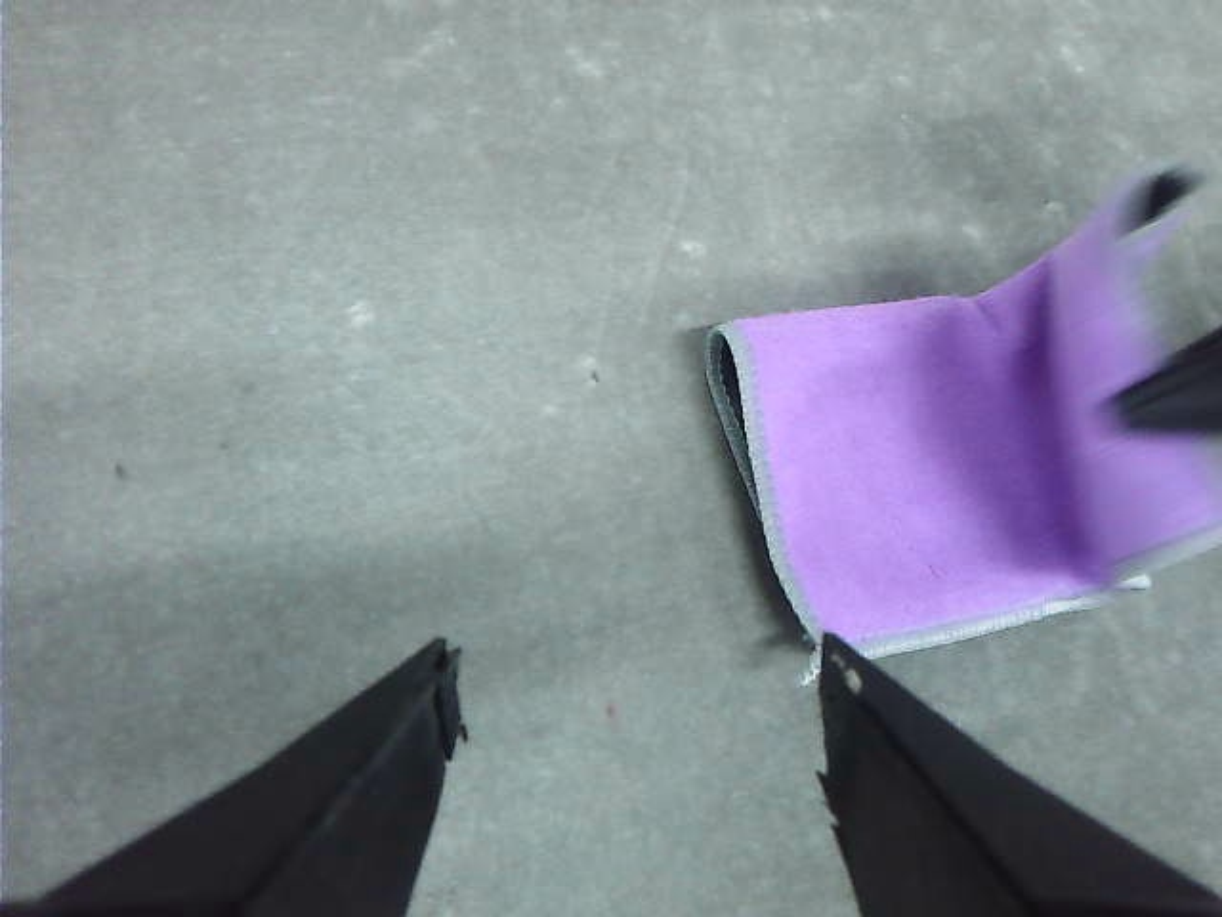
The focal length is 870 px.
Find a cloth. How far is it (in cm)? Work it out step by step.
Location: (948, 478)
Edges: (955, 297), (1066, 610)
Size in the image = sqrt((1066 - 955)**2 + (610 - 297)**2) = 332 px
True size ~ 12.4 cm
Depth = focal length * true size / size in the image = 870 * 12.4 / 332 = 32.5 cm
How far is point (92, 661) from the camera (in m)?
0.24
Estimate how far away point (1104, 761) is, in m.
0.30
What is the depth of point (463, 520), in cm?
27.5
